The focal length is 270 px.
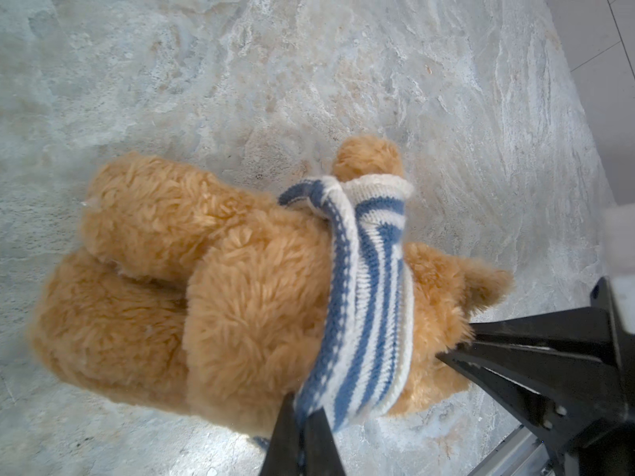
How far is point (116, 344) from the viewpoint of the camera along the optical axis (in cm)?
11.0

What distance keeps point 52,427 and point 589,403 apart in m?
0.288

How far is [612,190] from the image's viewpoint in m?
0.520

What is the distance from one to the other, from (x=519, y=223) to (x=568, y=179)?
5.94 inches

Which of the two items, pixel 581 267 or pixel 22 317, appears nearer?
pixel 22 317

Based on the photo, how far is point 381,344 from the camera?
0.108 metres

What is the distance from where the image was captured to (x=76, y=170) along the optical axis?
177 mm

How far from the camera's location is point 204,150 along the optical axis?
0.217 meters

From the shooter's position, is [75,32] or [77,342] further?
[75,32]

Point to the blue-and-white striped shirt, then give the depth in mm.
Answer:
(362,288), 103 mm

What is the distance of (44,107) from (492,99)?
49.0 cm

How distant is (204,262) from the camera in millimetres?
110

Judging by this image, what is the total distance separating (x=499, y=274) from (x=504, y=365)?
59 millimetres

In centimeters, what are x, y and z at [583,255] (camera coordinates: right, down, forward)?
(39.4, 2.6, 42.2)

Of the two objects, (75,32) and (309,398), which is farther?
(75,32)

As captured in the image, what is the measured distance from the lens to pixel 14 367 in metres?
0.145

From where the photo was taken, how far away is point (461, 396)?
0.280 m

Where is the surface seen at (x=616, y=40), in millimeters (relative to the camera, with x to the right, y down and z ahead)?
(483, -298, 486)
